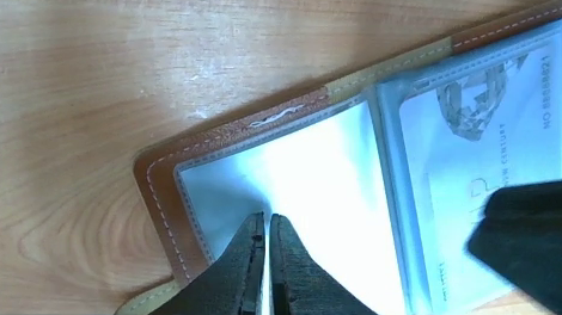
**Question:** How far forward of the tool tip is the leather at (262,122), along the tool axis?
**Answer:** Roughly 2 cm.

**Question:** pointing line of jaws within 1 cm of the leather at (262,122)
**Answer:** No.

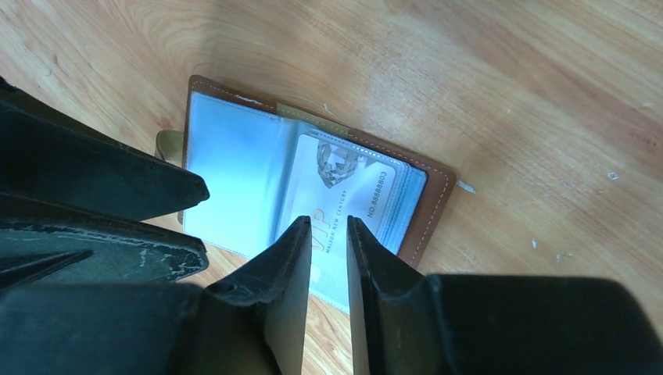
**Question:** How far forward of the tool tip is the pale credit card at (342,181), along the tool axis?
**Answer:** Roughly 3 cm.

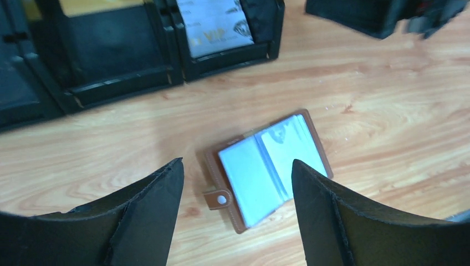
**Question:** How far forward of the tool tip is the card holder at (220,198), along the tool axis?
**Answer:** Roughly 3 cm.

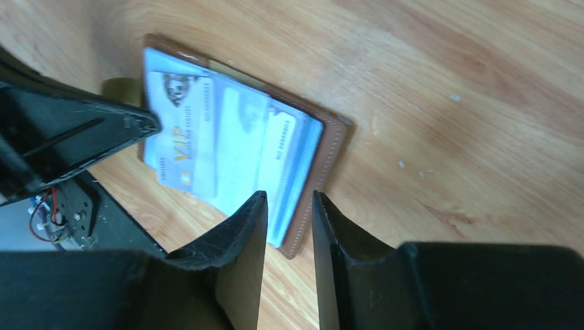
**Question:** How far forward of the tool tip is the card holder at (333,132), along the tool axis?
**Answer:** Roughly 4 cm.

